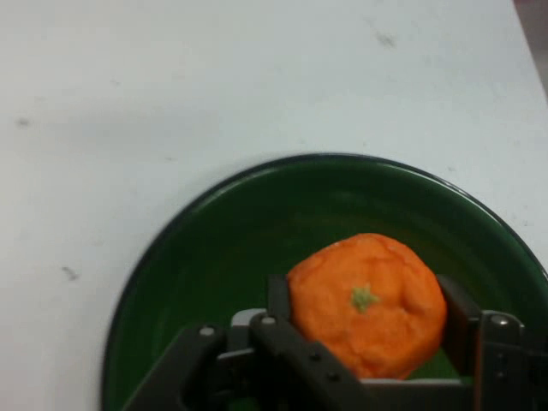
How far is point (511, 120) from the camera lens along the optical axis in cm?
31.8

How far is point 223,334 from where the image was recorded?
0.419 ft

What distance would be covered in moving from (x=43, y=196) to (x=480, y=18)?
294 mm

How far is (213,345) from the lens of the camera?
123 mm

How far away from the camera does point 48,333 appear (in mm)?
274

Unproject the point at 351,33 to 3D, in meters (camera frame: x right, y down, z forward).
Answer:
(0.050, -0.111, 0.337)

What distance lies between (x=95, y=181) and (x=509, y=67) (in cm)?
26.4

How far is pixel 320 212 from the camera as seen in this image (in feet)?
0.942

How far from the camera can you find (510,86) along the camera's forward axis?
1.066 ft

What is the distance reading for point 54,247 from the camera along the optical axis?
28.9 cm

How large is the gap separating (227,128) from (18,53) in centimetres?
14.4

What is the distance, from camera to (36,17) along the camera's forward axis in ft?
1.118

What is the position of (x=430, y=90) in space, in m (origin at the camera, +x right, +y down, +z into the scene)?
(0.097, -0.071, 0.324)

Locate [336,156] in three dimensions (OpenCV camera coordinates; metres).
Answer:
(0.033, -0.026, 0.277)

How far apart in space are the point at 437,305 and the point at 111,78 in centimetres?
25.2

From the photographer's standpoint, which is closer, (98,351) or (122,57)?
(98,351)

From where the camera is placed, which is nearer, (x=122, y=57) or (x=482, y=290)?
(x=482, y=290)

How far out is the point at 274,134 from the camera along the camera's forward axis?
0.314m

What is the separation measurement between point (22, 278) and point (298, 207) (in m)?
0.154

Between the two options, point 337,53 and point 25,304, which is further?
point 337,53

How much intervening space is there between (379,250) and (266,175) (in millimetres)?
117
